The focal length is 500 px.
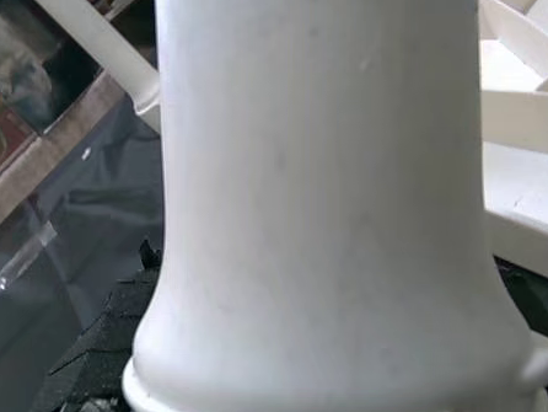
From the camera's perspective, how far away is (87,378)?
0.067 meters

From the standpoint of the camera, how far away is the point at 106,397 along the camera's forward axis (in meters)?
0.064

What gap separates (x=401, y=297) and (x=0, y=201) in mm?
1087

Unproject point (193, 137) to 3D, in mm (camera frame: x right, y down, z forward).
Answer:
(-10, -9, 64)

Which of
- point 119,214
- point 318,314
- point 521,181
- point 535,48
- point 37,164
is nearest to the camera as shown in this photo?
point 318,314

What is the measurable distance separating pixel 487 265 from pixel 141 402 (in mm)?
49

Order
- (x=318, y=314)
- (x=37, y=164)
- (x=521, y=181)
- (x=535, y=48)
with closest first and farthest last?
(x=318, y=314), (x=521, y=181), (x=535, y=48), (x=37, y=164)

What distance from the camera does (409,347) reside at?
2.39 inches

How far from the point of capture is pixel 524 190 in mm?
214

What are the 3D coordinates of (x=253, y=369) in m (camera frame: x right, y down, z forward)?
(-0.002, 0.020, 0.060)

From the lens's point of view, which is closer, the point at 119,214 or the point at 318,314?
the point at 318,314

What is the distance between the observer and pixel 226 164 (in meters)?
0.062

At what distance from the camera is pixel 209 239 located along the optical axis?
2.52 inches

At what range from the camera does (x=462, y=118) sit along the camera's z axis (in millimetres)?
64

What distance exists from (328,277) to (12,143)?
3.591ft

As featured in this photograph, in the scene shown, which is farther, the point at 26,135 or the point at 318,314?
the point at 26,135

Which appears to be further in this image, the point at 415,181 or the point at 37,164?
the point at 37,164

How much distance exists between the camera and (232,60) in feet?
0.199

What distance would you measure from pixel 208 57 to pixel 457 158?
0.112ft

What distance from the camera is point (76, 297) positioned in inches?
16.20

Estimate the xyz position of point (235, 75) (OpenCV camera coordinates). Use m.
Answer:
(-0.005, -0.016, 0.061)
